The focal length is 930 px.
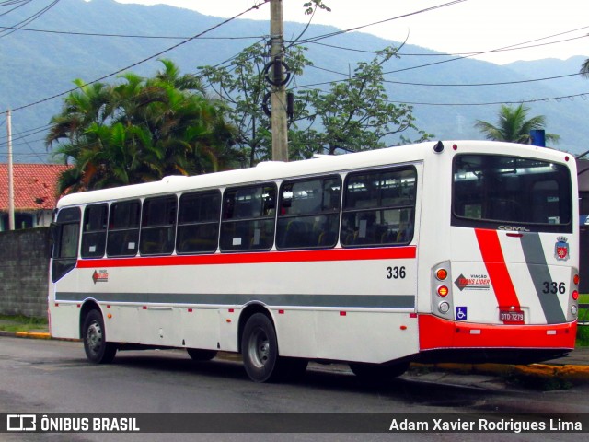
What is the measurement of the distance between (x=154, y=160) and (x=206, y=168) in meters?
1.52

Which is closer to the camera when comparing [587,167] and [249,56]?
[587,167]

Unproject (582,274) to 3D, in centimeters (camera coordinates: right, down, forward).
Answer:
(469, 88, 1520)

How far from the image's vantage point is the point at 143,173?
25.6 meters

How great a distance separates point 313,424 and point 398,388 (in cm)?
329

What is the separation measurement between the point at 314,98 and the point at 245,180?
56.0 feet

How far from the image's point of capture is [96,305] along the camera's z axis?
1661cm

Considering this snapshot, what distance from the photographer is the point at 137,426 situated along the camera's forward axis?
9477 millimetres

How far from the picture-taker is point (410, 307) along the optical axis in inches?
416

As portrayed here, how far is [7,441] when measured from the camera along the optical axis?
29.3ft

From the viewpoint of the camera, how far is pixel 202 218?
14.1m

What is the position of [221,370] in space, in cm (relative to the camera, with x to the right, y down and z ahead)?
(-120, 244, 1522)

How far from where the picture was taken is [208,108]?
26797 mm

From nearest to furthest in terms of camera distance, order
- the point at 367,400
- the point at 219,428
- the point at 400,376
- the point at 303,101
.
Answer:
the point at 219,428, the point at 367,400, the point at 400,376, the point at 303,101

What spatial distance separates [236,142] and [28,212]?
27.6m

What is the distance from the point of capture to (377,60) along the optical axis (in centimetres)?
3081

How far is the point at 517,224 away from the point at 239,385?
4.44 metres

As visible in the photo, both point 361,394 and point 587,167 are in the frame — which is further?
point 587,167

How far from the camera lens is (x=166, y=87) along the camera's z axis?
87.5 ft

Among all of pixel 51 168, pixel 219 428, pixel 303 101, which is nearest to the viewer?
pixel 219 428

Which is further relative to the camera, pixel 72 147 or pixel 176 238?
pixel 72 147

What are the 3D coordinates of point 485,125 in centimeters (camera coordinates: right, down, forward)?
(934, -466, 4553)

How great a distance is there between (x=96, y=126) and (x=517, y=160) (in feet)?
55.8
